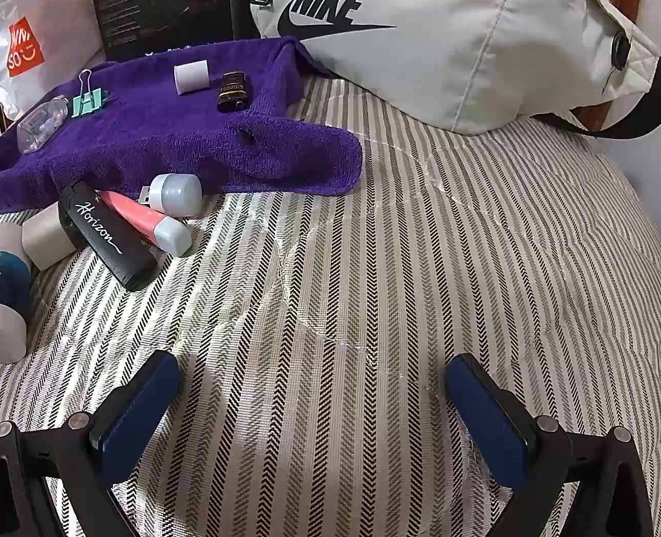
(1) Along the viewing direction, how far away is the pink tube at 143,218? Give it in centimetres. Number only.
Solution: 13.2
(2) What's the camera's distance to the striped bed cover at 410,274? Give it in centimetres. Number only.
Solution: 13.7
(3) Which would the camera see as farther away: the spot at pixel 153,276 or the grey Nike waist bag at 450,28?
Solution: grey Nike waist bag at 450,28
(4) Tell me the distance from the viewpoint to the small white USB light at 174,192. Give it in centimetres. Number only.
Solution: 13.7
(5) Does the spot at pixel 263,12 appear deeper in the image than the spot at pixel 164,433?
Solution: Yes.
(6) Is the gap between the camera and the spot at pixel 187,211 smaller than 20 cm?
Solution: Yes.
(7) Range to the spot at pixel 81,101? Give it in centimetres. Number only.
Solution: 22.5
